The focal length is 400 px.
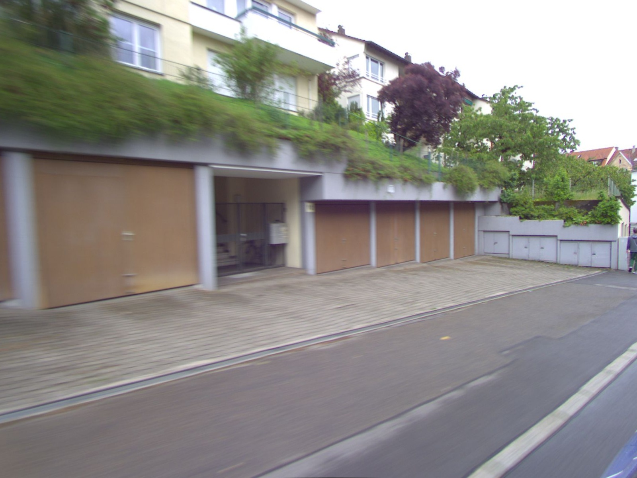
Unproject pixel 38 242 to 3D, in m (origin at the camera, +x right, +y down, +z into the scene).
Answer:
(-4.35, 0.05, 6.32)

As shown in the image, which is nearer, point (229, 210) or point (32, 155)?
point (32, 155)

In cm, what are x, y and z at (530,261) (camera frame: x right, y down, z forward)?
(971, 96, 1769)

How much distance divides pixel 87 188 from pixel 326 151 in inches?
216

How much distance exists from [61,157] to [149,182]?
4.69 feet

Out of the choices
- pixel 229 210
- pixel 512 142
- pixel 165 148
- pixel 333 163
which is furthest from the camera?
pixel 512 142

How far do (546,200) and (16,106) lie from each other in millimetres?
19935

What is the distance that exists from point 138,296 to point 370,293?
454cm

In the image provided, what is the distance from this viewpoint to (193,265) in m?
8.13

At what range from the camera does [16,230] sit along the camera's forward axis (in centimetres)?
605

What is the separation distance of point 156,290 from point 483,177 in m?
15.7

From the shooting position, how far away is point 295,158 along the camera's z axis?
9.79 metres

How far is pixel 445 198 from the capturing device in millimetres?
15528

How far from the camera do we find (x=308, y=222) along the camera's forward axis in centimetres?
1118

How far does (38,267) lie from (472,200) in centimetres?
1771

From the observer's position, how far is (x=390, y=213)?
556 inches

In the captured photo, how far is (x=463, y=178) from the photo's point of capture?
620 inches

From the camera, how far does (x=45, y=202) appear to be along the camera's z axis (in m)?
6.36

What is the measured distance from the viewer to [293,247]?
11.6 metres

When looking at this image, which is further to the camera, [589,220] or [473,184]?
[589,220]

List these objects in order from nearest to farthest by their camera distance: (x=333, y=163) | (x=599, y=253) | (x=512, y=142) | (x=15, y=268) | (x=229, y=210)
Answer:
(x=15, y=268), (x=333, y=163), (x=229, y=210), (x=599, y=253), (x=512, y=142)

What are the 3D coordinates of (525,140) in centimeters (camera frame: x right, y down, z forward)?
(1098, -504, 2048)
